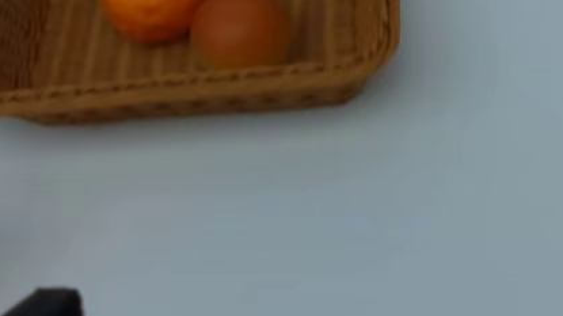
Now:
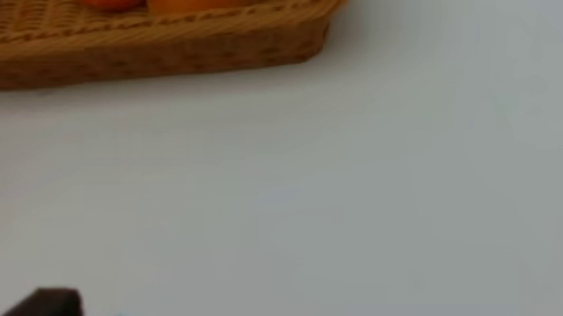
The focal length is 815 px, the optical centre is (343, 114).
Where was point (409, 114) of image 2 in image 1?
[447, 166]
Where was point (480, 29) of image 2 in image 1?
[521, 71]
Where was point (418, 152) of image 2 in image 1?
[456, 210]
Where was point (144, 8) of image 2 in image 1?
[187, 43]
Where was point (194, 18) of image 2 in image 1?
[239, 75]
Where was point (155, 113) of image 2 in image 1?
[199, 154]
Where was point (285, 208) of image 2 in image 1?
[326, 265]
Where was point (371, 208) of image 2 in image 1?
[409, 269]
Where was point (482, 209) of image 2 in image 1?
[517, 276]
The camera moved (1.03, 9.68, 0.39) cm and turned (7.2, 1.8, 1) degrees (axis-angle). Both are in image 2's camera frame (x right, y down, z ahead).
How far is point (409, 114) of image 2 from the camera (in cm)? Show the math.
In image 1: (447, 166)
Lens distortion: small
Corrected for the turn = (447, 166) rotated by (-7.2, -1.8, -1) degrees = (424, 268)
Disparity in y = 268 − 114 = 154 px
Pixels from centre = 268 − 114 = 154 px
Depth = (focal length × move down − pixels from centre × move ahead) / disparity = (815 × 9.68 − 154 × 0.39) / 154 = (7889.2 − 60.06) / 154 = 7829.14 / 154 = 50.8 cm
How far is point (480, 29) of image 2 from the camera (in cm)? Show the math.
In image 1: (521, 71)
Lens distortion: small
Corrected for the turn = (521, 71) rotated by (-7.2, -1.8, -1) degrees = (495, 171)
Disparity in y = 171 − 29 = 142 px
Pixels from centre = 171 − 114 = 57 px
Depth = (focal length × move down − pixels from centre × move ahead) / disparity = (815 × 9.68 − 57 × 0.39) / 142 = (7889.2 − 22.23) / 142 = 7866.97 / 142 = 55.4 cm
